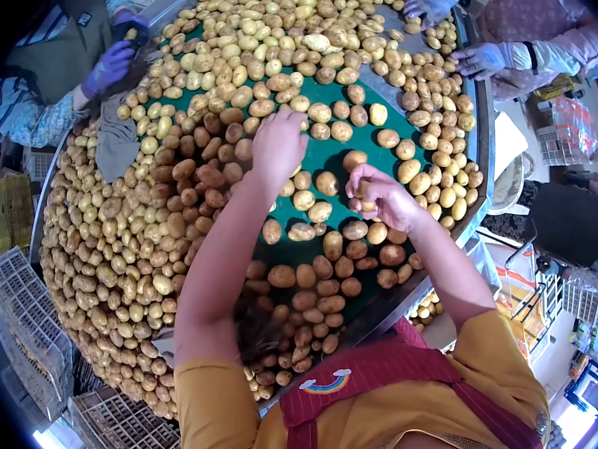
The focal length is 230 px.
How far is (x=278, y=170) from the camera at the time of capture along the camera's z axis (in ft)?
1.038

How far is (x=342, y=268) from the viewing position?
1.432 feet

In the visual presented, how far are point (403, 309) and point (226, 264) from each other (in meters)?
0.340

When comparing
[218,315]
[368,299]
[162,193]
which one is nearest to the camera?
[218,315]

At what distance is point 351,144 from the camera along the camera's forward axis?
0.446 metres

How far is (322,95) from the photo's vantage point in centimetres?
43.6

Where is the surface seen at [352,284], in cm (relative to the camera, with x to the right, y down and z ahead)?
(10.8, 12.2, 44.3)

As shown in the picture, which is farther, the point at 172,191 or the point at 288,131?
the point at 172,191

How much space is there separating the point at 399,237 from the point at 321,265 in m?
0.163

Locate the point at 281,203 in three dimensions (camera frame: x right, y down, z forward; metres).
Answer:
(-0.035, -0.041, 0.455)

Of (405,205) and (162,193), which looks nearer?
(405,205)

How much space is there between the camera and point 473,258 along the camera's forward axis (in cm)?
58.1

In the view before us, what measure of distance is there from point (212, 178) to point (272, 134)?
153mm

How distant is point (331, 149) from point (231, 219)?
0.260m

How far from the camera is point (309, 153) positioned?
45.2cm

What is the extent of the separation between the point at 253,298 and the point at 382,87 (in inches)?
21.22

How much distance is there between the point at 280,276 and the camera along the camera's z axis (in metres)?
0.432

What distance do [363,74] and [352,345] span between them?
60.3 cm

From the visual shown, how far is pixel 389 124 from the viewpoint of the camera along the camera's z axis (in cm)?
44.2

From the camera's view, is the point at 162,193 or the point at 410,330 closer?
the point at 162,193

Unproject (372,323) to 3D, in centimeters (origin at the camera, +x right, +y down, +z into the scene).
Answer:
(16.1, 22.2, 46.2)

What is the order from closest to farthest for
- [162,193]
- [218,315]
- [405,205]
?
[218,315] < [405,205] < [162,193]

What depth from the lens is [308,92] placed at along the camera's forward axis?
43.7 centimetres
